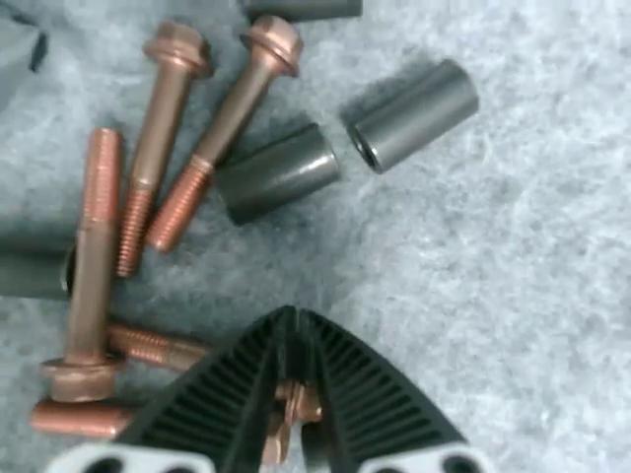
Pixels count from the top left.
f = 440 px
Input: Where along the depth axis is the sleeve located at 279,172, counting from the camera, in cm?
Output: ~12.1 centimetres
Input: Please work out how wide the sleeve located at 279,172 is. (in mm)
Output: ~17 millimetres
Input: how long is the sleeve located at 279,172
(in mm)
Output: ~33 millimetres
